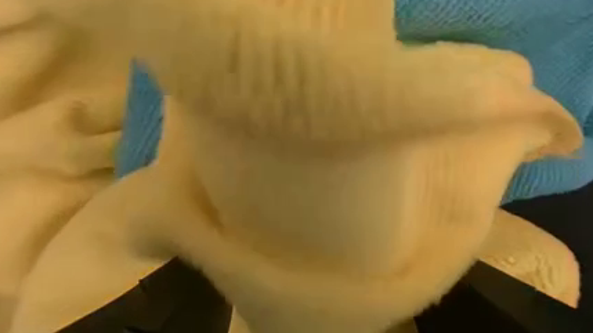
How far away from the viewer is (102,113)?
113 mm

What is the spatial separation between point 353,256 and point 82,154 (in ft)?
0.244

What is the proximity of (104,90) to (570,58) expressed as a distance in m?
0.121

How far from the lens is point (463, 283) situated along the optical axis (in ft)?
0.262

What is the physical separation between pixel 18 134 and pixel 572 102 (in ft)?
0.484

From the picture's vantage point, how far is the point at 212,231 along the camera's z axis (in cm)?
8.4

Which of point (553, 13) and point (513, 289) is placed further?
point (553, 13)

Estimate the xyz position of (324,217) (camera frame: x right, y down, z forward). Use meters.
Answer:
(0.005, 0.009, 0.078)

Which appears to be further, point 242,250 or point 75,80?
point 75,80

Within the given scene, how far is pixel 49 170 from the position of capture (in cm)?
11.3

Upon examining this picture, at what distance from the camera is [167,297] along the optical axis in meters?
0.068

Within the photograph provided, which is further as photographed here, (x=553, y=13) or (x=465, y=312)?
(x=553, y=13)

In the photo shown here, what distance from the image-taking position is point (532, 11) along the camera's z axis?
10.2 cm

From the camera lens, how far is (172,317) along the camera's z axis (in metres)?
0.063

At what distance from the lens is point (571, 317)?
66mm

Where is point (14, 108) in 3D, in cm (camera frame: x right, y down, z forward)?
(-7.0, -1.4, 10.9)

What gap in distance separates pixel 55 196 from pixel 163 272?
5.5cm

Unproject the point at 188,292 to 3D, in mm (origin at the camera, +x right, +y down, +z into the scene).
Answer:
(-17, 20, 71)

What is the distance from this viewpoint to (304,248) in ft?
0.267

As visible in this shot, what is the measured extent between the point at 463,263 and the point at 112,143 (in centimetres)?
8.6
